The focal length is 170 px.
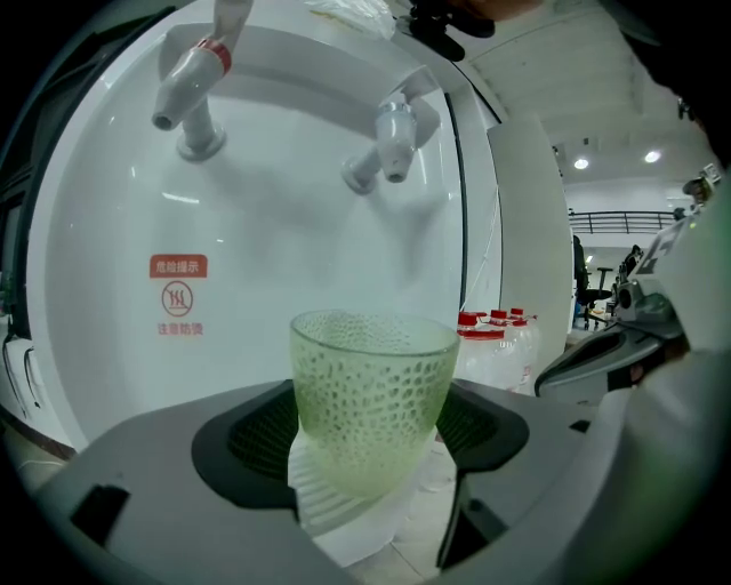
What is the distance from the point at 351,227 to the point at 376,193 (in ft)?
0.119

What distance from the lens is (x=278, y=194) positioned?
0.090 meters

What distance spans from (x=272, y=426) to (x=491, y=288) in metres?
1.218

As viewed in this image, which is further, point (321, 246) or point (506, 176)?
point (506, 176)

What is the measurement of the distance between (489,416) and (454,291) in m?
0.098

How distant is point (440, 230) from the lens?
138 mm

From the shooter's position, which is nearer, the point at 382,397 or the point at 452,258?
the point at 382,397

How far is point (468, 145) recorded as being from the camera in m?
0.998

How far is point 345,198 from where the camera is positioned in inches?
4.27

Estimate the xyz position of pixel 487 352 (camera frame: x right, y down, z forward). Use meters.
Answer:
(0.283, 0.140, 0.349)

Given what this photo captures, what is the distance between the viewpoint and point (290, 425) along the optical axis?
9.7 cm

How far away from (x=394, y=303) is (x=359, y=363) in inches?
2.90

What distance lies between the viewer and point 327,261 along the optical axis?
106mm

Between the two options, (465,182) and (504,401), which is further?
(465,182)

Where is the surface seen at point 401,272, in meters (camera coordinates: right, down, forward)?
(0.026, -0.016, 0.133)

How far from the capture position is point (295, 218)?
0.096 metres

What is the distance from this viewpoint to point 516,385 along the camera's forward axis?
1.741 ft
